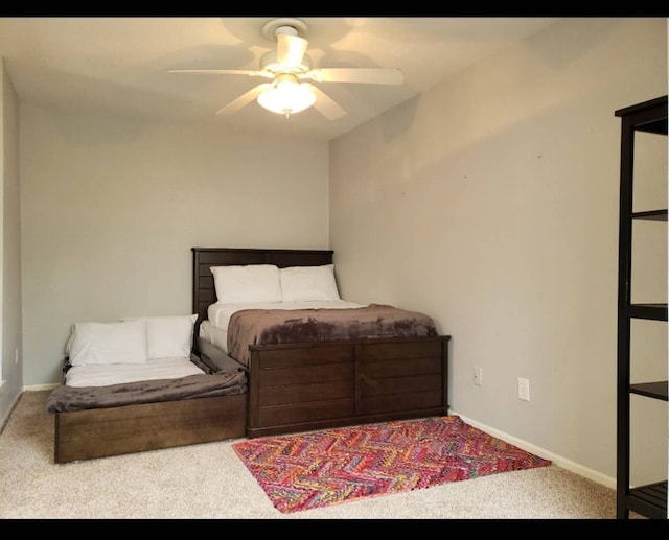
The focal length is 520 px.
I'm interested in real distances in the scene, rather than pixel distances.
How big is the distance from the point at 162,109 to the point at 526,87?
2.80m

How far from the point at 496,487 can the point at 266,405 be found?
1.34 metres

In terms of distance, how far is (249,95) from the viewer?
3041 millimetres

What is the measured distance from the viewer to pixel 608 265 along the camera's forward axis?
95.7 inches

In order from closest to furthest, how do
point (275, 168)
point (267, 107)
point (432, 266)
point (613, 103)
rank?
1. point (613, 103)
2. point (267, 107)
3. point (432, 266)
4. point (275, 168)

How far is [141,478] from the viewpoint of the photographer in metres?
2.42

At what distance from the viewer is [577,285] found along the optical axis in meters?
2.58

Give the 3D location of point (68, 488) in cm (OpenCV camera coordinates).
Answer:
(-117, 96, 230)

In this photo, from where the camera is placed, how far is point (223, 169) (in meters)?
4.85

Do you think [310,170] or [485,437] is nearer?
[485,437]

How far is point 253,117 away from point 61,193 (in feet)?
5.60

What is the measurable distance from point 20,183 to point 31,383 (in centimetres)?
161

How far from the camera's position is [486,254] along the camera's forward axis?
10.4ft

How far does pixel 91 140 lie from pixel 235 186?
126 cm

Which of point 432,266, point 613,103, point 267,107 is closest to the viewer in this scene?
point 613,103

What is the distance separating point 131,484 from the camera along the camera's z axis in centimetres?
236

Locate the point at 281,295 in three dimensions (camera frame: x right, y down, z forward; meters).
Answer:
(-0.46, 0.22, 4.61)

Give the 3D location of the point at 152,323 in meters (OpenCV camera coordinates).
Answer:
(-1.42, 0.41, 4.06)

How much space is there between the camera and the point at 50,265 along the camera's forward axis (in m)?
4.27

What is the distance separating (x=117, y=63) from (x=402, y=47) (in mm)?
1771

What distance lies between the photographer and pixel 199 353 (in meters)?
4.39

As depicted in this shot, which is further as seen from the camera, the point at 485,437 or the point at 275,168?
the point at 275,168

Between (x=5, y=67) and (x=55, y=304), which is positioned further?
(x=55, y=304)
